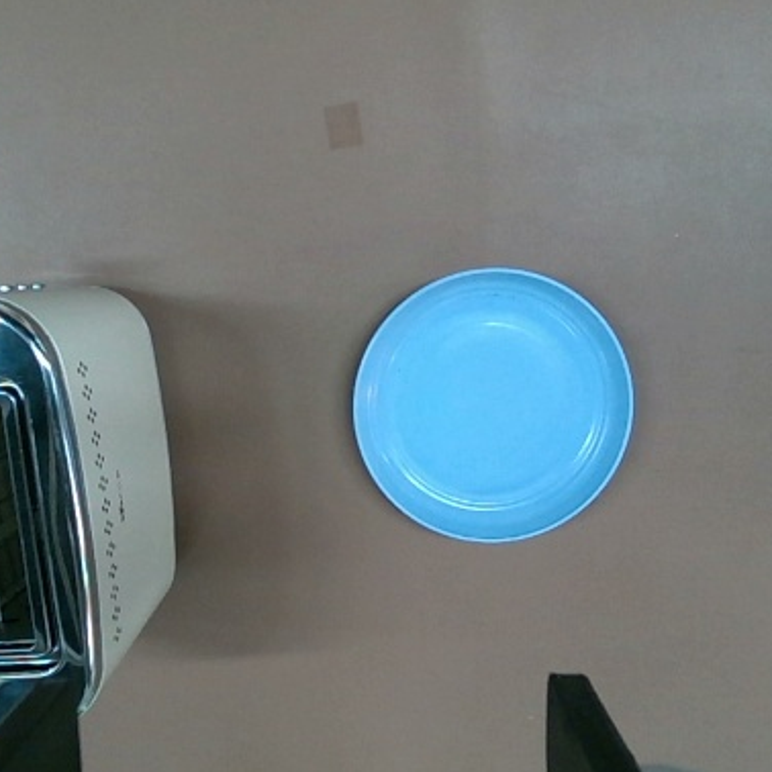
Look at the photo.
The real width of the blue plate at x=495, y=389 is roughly 19.9 cm.
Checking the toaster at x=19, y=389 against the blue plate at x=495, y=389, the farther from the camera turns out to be the blue plate.
